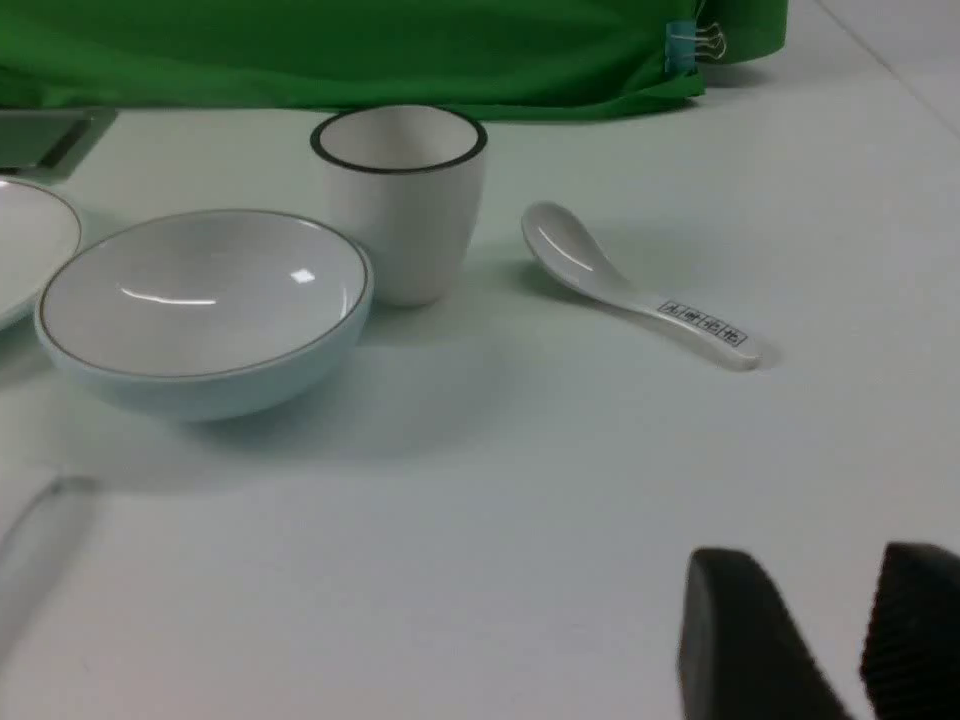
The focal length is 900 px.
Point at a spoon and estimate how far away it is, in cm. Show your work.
Pixel: (567, 251)
Opposite edges: (522, 217), (740, 369)
Span in the image = √((740 − 522)² + (369 − 217)²) = 266 px
True span ≈ 12.6 cm
Distance from the camera = focal length × true span ÷ span in the image = 900 × 12.6 ÷ 266 = 42.6 cm
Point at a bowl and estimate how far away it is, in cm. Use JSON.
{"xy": [202, 316], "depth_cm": 41.6}
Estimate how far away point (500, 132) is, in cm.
59.6
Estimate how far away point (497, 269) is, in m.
0.454
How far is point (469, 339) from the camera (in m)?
0.405
